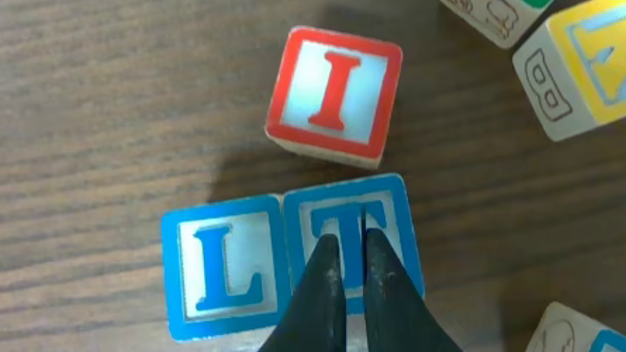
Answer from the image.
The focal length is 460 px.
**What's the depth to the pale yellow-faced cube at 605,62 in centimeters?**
Seen from the camera, the pale yellow-faced cube at 605,62 lies at a depth of 11.4 centimetres.

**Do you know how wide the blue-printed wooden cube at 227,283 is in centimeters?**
In reality, the blue-printed wooden cube at 227,283 is 2.9 centimetres wide.

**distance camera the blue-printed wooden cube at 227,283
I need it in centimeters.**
Looking through the camera, the blue-printed wooden cube at 227,283 is about 10.7 centimetres away.

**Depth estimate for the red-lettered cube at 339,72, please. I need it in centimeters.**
The distance between the camera and the red-lettered cube at 339,72 comes out to 11.7 centimetres.

